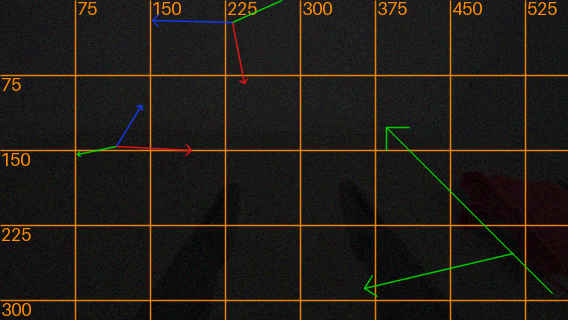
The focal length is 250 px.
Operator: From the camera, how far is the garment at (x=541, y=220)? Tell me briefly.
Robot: The depth of the garment at (x=541, y=220) is 23.4 cm.
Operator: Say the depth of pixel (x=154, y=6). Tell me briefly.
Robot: In this image, the depth of pixel (x=154, y=6) is roughly 44.1 cm.
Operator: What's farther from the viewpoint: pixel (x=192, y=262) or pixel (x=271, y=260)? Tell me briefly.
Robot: When pixel (x=192, y=262) and pixel (x=271, y=260) are compared by camera distance, the farther is pixel (x=271, y=260).
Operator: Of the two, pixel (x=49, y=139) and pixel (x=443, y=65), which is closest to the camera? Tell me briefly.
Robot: Of pixel (x=49, y=139) and pixel (x=443, y=65), the lower depth value goes to pixel (x=49, y=139).
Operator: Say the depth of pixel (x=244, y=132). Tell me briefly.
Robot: Pixel (x=244, y=132) sits 43.8 cm from the camera.
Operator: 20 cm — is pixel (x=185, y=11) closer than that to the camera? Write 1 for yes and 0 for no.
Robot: 0
